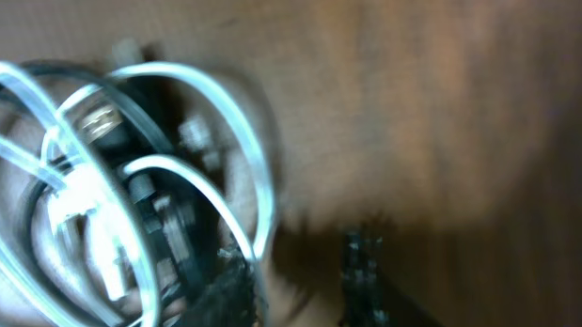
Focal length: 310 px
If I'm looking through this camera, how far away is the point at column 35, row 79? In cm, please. 10.2
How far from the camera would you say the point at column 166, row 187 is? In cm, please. 9.9
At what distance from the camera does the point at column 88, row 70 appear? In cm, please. 10.3
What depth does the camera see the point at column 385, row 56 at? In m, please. 0.094
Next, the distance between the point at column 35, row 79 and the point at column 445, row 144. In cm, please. 13.7
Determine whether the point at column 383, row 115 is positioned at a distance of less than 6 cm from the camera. no
